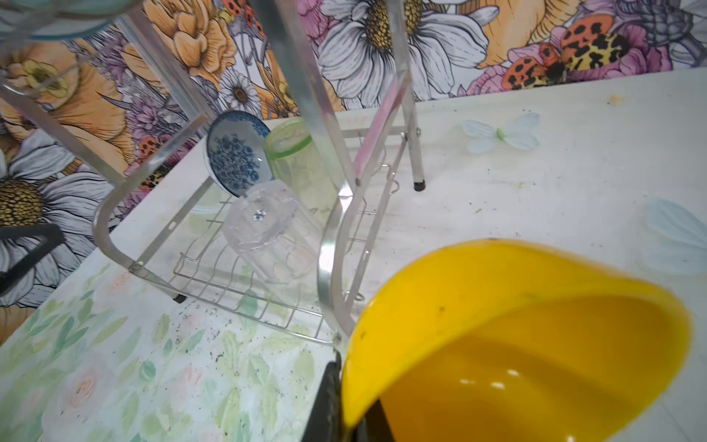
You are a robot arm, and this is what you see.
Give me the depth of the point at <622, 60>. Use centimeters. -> 37.0cm
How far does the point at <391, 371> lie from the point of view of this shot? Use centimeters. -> 5.8cm
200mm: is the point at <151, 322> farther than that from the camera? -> yes
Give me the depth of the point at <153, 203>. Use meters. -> 0.593m
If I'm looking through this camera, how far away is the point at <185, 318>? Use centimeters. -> 35.3cm
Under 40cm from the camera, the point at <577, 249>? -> yes
